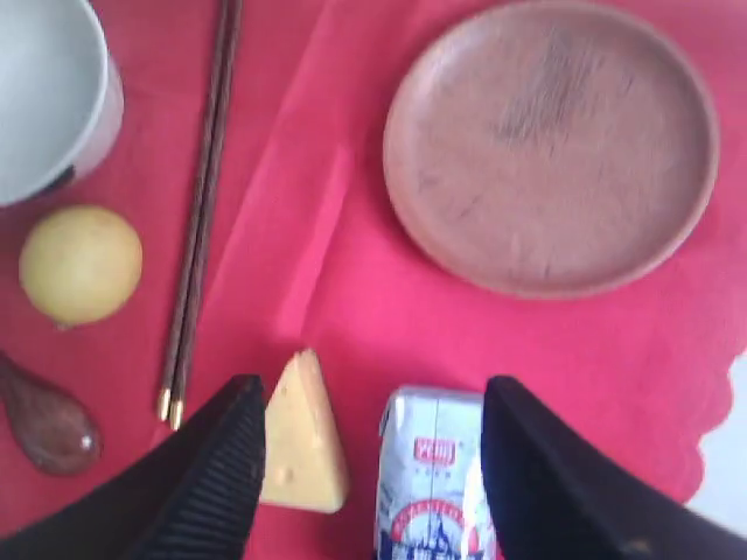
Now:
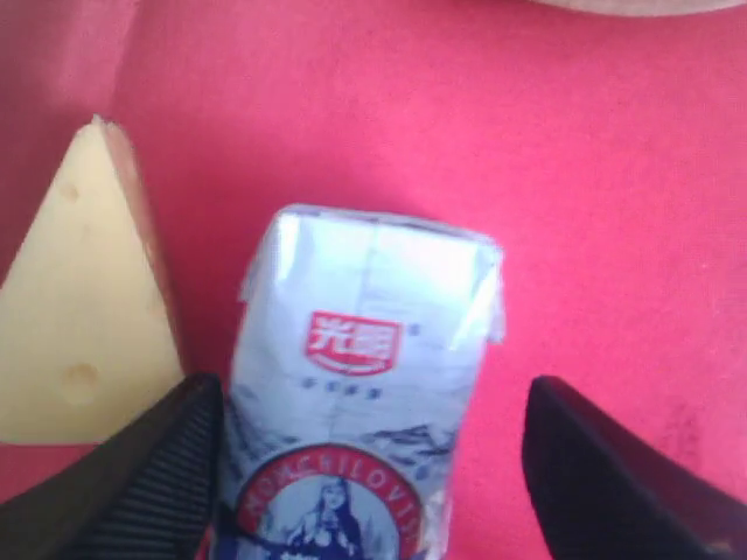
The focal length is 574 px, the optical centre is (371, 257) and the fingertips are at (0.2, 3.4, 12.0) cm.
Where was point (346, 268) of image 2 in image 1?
[427, 419]
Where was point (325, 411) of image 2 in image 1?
[426, 483]
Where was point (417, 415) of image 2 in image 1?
[467, 483]
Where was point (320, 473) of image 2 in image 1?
[428, 512]
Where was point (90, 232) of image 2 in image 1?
[291, 409]
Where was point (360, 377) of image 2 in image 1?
[440, 467]
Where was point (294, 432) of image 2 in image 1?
[414, 493]
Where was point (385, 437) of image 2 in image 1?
[455, 494]
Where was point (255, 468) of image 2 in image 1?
[397, 511]
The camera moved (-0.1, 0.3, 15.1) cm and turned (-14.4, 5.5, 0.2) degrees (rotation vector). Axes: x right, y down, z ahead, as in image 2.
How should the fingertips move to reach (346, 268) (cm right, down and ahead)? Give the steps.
Same point in image 1: (427, 419)
Lens distortion: small, but the parallax is too slight for a reliable depth
Depth ≈ 10.2 cm
Right of the camera = (x - centre x) · depth / focal length = (346 - 371) · 10.2 / 574 = -0.4 cm
Down from the camera = (y - centre y) · depth / focal length = (268 - 257) · 10.2 / 574 = 0.2 cm
Offset = (right, down, depth) - fingertips = (-0.4, 0.2, 10.2) - (0.2, 3.4, 12.0) = (-0.6, -3.2, -1.8) cm
Between the fingers? no
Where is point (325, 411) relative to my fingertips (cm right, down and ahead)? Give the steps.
Same point in image 1: (426, 483)
Lens distortion: small
With the camera's turn undone = (426, 483) rotated by (14.4, -5.5, -0.2) degrees = (369, 328)
Shift in y = 328 - 411 = -83 px
Pixels from centre = 328 - 257 = 71 px
Depth = (focal length · move down - pixels from centre · move ahead) / shift = (574 · 0.3 - 71 · 15.1) / (-83) = (172.2 - 1072.1) / (-83) = -899.9 / (-83) = 10.8 cm
Right of the camera = (x - centre x) · depth / focal length = (325 - 371) · 10.8 / 574 = -0.9 cm
Down from the camera = (y - centre y) · depth / focal length = (411 - 257) · 10.8 / 574 = 2.9 cm
Offset = (right, down, depth) - fingertips = (-0.9, 2.9, 10.8) - (0.2, 3.4, 12.0) = (-1.1, -0.5, -1.2) cm
Between the fingers? yes
